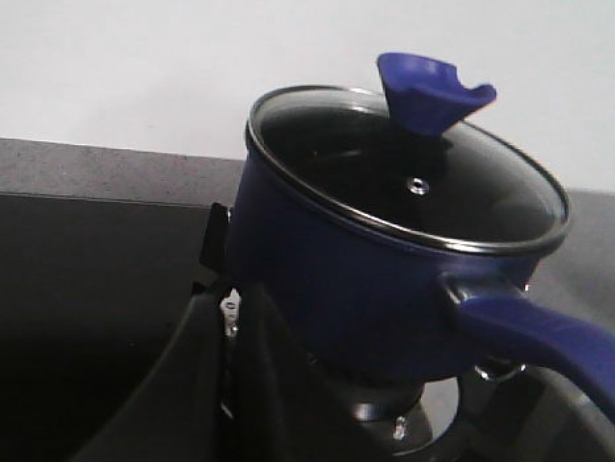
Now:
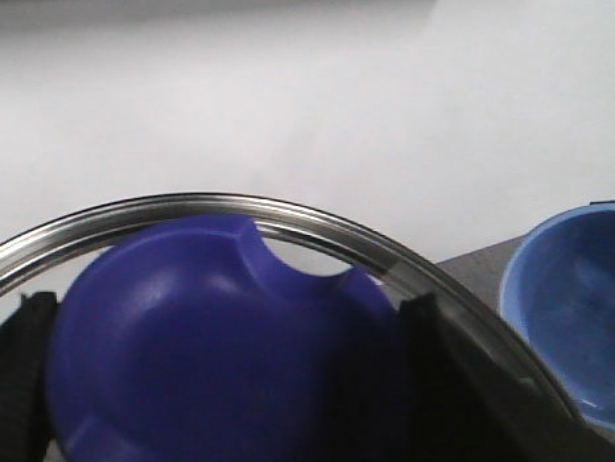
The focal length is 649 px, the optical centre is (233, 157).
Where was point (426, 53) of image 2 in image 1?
out of view
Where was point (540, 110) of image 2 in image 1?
[584, 73]
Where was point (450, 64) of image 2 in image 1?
[511, 0]
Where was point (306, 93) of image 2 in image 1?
out of view
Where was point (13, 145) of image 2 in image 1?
out of view
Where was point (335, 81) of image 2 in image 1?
out of view
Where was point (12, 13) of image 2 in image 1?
out of view
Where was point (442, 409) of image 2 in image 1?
on the gripper
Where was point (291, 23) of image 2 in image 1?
out of view
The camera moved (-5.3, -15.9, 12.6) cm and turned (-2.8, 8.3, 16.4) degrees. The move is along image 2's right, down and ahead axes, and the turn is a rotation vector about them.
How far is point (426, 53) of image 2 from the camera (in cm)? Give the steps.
In image 1: out of view, so can't triangulate
Depth by eye ≈ 48.7 cm
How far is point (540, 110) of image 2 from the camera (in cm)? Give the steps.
In image 1: (584, 73)
Lens distortion: small
Corrected for the turn = (584, 73) rotated by (2.8, -8.3, -16.4) degrees = (435, -31)
Shift in y = -31 - 110 = -141 px
Pixels from centre = -31 - 157 = -188 px
Depth = (focal length · move down - pixels from centre · move ahead) / shift = (649 · (-15.9) - (-188) · 12.6) / (-141) = (-10319.1 - (-2368.8)) / (-141) = -7950.3 / (-141) = 56.4 cm
